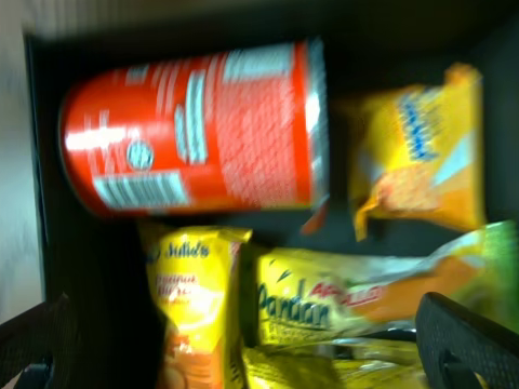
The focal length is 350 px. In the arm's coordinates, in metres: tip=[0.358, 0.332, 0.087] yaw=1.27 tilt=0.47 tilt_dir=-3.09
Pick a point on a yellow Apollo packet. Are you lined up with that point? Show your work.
Yellow Apollo packet: pixel (414, 151)
Spot straight below the gripper: (266, 269)
Gap right in the picture ≈ 0.061 m
Gap up in the picture ≈ 0.052 m
Picture right, in the arm's axes = (cos(yaw), sin(yaw)) = (cos(1.27), sin(1.27)) = (0.296, 0.955)
Picture up, in the arm's axes = (-sin(yaw), cos(yaw)) = (-0.955, 0.296)
Move = gap right * picture right + gap up * picture up = 0.061 * (0.296, 0.955) + 0.052 * (-0.955, 0.296) = (-0.032, 0.074) m
New position = tip + move = (0.358, 0.332) + (-0.032, 0.074) = (0.326, 0.406) m
Length of the move = sqrt((-0.032)^2 + 0.074^2) = 0.081 m
Lined up (within 0.02 m)? 0.081 >= 0.02, so no
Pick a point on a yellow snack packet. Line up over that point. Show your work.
Yellow snack packet: pixel (319, 296)
Spot straight below the gripper: (266, 269)
Gap right in the picture ≈ 0.024 m
Gap up in the picture ≈ -0.009 m
Picture right, in the arm's axes = (cos(yaw), sin(yaw)) = (cos(1.27), sin(1.27)) = (0.296, 0.955)
Picture up, in the arm's axes = (-sin(yaw), cos(yaw)) = (-0.955, 0.296)
Move = gap right * picture right + gap up * picture up = 0.024 * (0.296, 0.955) + (-0.009) * (-0.955, 0.296) = (0.016, 0.020) m
New position = tip + move = (0.358, 0.332) + (0.016, 0.020) = (0.374, 0.352) m
Length of the move = sqrt(0.016^2 + 0.020^2) = 0.026 m
Already lined up (within 0.02 m)? 0.026 >= 0.02, so no
